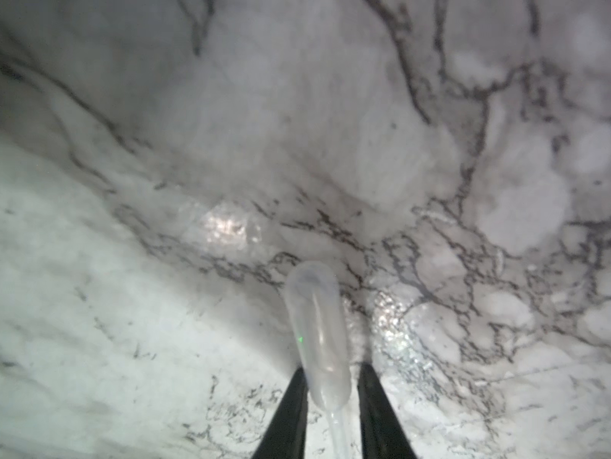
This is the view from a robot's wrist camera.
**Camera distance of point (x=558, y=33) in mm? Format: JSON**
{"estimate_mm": 45}

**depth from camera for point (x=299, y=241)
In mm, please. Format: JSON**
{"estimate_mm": 70}

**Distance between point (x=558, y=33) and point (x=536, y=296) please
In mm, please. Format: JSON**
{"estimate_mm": 64}

